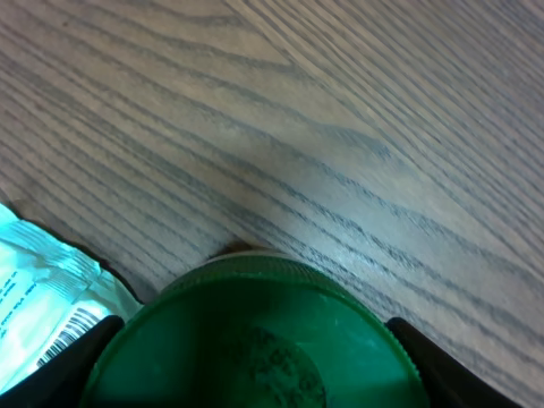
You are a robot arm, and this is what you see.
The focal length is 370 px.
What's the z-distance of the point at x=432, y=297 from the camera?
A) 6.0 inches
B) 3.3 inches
A)
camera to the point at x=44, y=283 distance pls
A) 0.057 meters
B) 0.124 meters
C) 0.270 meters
B)
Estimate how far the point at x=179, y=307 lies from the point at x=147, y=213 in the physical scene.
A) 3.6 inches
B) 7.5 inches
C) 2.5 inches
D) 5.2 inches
A)
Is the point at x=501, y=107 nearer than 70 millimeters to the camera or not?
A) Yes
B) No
B)
